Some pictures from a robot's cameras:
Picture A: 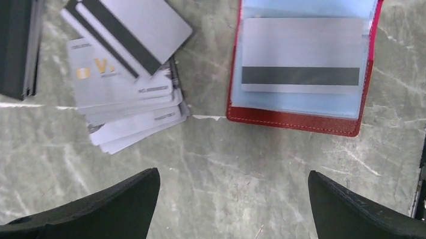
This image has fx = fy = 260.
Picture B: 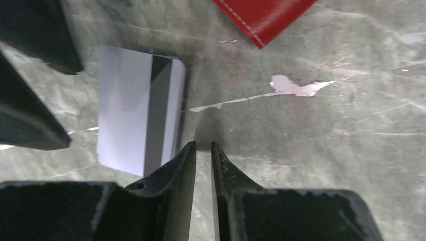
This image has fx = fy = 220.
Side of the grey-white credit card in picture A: right.
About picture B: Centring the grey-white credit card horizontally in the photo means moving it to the right.
